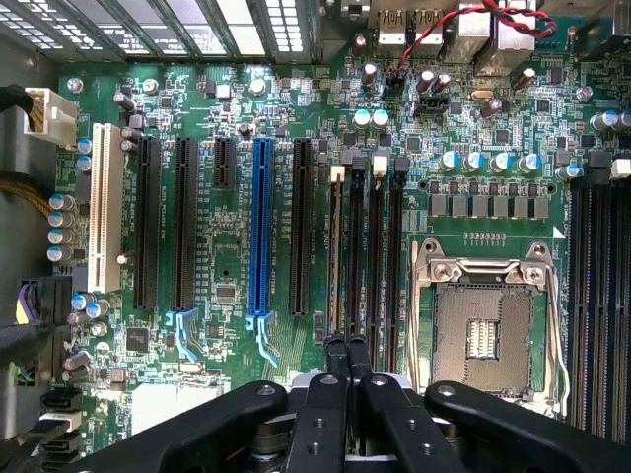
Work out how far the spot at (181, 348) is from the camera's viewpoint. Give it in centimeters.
19.1 cm.
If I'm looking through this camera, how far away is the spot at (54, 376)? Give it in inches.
The spot at (54, 376) sits about 7.9 in away.
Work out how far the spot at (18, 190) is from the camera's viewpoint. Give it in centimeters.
Depth: 19.0 cm.
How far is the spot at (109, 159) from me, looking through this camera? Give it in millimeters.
That's 195 mm.
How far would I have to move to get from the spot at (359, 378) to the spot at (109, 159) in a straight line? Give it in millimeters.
Roughly 163 mm in a straight line.
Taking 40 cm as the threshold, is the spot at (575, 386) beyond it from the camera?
no
